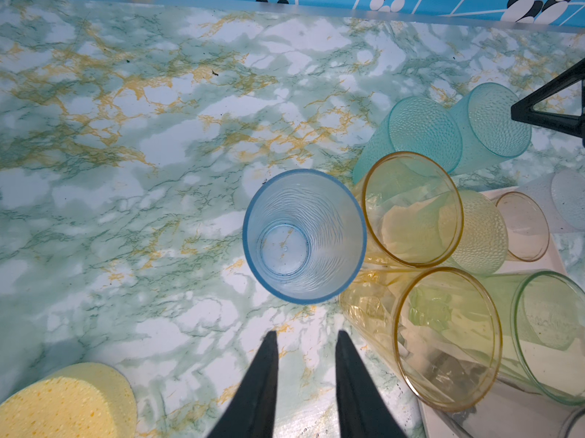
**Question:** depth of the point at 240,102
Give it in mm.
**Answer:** The camera is 324 millimetres from the point at 240,102.

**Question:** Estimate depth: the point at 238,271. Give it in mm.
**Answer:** The camera is 287 millimetres from the point at 238,271.

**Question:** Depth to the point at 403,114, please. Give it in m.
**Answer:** Estimated at 0.222 metres.

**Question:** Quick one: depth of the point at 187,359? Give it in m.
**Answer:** It's roughly 0.265 metres from the lens.

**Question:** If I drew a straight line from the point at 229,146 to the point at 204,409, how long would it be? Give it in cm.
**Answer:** That's roughly 26.8 centimetres.

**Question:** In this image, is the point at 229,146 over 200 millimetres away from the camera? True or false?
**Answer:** true

